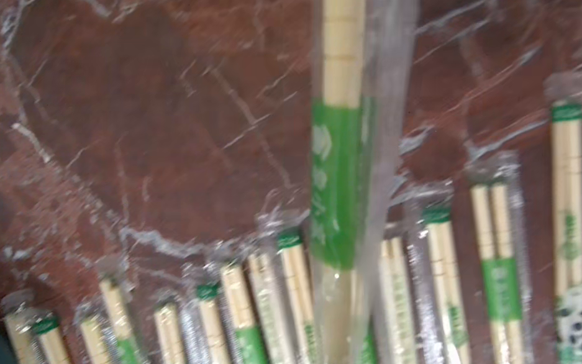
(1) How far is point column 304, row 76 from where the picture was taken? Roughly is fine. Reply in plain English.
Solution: Point column 304, row 76 sits about 19cm away.
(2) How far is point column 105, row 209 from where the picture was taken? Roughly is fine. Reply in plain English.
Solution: Point column 105, row 209 sits about 23cm away.
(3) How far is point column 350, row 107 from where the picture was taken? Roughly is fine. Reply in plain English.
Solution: Point column 350, row 107 sits about 6cm away.
